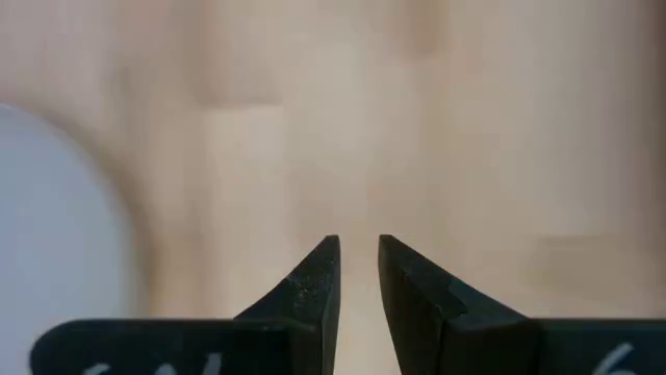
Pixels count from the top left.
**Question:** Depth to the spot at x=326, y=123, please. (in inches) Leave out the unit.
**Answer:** 7.5

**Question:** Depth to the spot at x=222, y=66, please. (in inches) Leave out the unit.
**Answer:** 7.4

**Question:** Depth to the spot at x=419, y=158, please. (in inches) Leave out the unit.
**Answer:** 7.6

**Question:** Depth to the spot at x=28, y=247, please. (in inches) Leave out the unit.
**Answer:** 7.2

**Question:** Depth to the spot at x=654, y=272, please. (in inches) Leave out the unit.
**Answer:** 7.8

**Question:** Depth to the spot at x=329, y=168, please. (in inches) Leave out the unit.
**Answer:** 7.5

